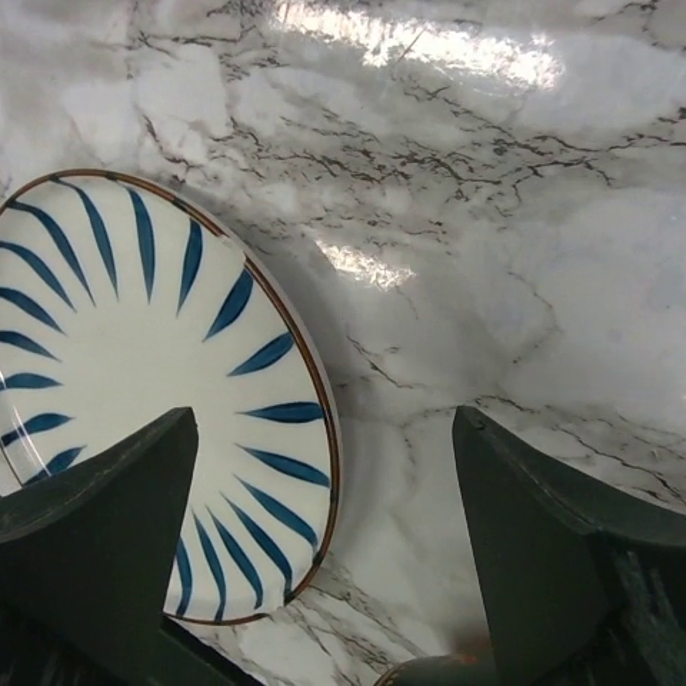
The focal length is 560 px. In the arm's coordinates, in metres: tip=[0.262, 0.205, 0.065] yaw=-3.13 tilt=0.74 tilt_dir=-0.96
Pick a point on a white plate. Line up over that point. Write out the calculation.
White plate: at (120, 310)
Going straight down, the gripper lands at: (395, 365)
Offset right in the image: about -0.123 m
Offset up in the image: about 0.009 m
Image right, in the arm's axes = (cos(yaw), sin(yaw)) = (cos(-3.13), sin(-3.13)) = (-1.000, -0.012)
Image up, in the arm's axes = (-sin(yaw), cos(yaw)) = (0.012, -1.000)
Move = offset right * image right + offset up * image up = -0.123 * (-1.000, -0.012) + 0.009 * (0.012, -1.000) = (0.123, -0.008) m
Target = tip + move = (0.262, 0.205) + (0.123, -0.008) = (0.385, 0.197) m
Length of the move = sqrt(0.123^2 + (-0.008)^2) = 0.123 m
Lined up already (within 0.02 m)? 0.123 >= 0.02, so no
